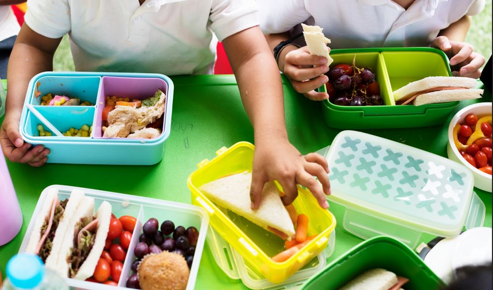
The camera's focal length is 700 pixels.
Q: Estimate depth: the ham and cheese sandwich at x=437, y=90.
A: 907 millimeters
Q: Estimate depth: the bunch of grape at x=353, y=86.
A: 951 millimeters
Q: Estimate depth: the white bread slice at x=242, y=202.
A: 826 millimeters
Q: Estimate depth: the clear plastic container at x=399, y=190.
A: 857 millimeters
